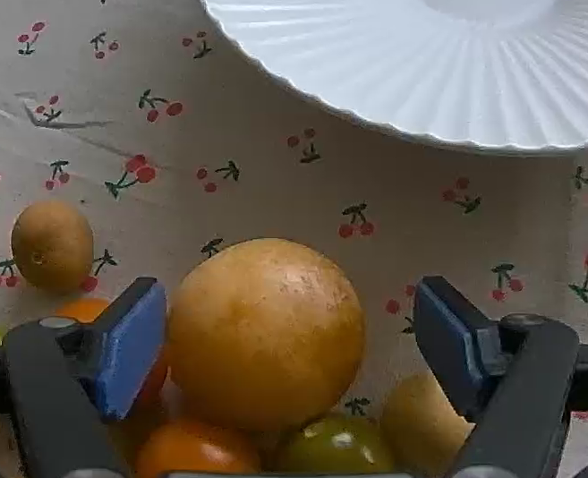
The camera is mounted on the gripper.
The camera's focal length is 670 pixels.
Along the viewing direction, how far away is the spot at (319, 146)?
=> Roughly 21.9 centimeters.
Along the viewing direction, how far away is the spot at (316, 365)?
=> Roughly 15.7 centimeters.
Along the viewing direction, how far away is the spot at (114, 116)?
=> Roughly 23.4 centimeters.
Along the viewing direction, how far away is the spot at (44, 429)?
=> Roughly 6.9 centimeters.
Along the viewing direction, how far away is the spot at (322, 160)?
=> Roughly 21.6 centimeters.
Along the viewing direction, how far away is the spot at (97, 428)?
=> Roughly 7.1 centimeters.
